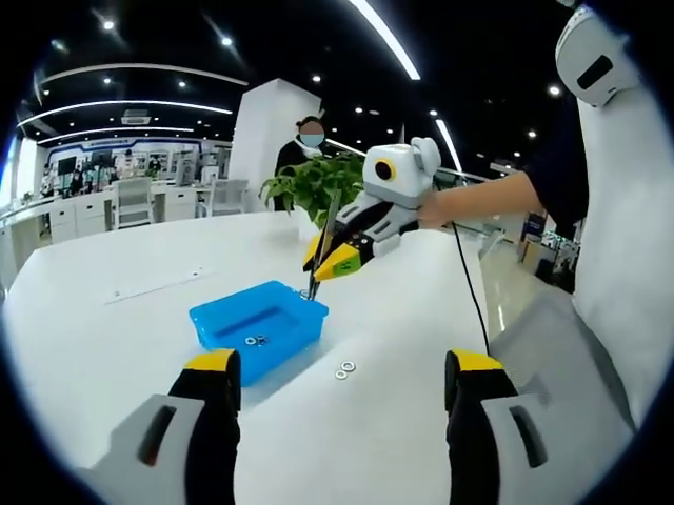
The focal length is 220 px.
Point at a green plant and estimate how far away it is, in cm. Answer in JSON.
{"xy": [308, 184], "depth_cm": 68.7}
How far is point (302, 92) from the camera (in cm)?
299.3
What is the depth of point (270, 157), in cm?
297.6
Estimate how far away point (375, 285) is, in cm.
53.8
